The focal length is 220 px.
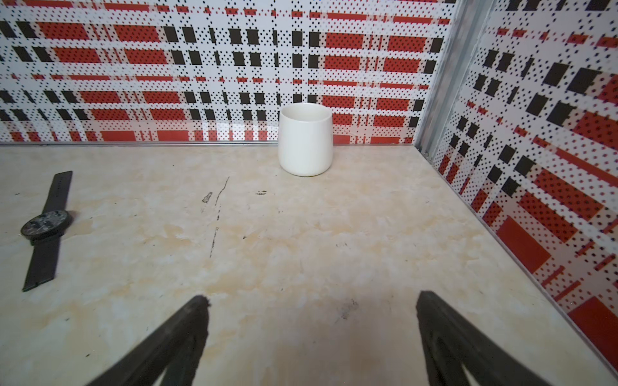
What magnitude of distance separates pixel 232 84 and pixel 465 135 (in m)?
0.462

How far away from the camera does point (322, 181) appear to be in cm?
35.5

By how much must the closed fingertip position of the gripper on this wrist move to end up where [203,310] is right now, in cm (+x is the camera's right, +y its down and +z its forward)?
(-6.6, 1.8, 3.6)

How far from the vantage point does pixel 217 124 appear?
48.1 cm

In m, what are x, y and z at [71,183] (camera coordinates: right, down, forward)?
(-0.365, -0.009, 0.328)

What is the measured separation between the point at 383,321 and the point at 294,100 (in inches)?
15.86

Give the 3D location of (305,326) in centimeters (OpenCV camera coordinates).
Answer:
(-0.4, 11.3, 19.2)

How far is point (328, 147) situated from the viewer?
34.5cm

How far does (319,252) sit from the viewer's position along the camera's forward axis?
0.252 meters

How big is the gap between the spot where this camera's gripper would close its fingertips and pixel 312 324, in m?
0.116

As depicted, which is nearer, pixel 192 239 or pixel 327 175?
pixel 192 239

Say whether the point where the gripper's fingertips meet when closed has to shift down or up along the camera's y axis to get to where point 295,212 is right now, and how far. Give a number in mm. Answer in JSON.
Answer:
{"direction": "up", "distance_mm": 22}

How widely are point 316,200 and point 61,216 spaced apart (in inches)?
12.62

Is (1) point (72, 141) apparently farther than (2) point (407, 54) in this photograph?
Yes

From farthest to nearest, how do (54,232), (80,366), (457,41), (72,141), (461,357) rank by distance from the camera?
(72,141), (457,41), (54,232), (80,366), (461,357)

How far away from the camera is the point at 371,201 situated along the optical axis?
324mm

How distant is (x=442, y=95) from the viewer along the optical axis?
1.423ft

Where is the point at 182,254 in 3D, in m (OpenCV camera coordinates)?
(-0.144, 0.068, 0.243)

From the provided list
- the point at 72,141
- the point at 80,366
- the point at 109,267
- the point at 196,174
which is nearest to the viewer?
the point at 80,366

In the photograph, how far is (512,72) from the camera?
1.042ft

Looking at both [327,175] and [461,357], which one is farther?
[327,175]

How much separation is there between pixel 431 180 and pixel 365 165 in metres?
0.112

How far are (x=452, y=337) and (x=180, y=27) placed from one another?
0.512 metres

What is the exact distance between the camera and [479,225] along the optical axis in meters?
0.293

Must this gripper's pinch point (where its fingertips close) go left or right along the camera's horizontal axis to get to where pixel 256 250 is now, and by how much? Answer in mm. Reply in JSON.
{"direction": "left", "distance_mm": 64}

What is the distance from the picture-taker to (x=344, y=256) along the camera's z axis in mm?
249

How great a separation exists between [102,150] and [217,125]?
208mm
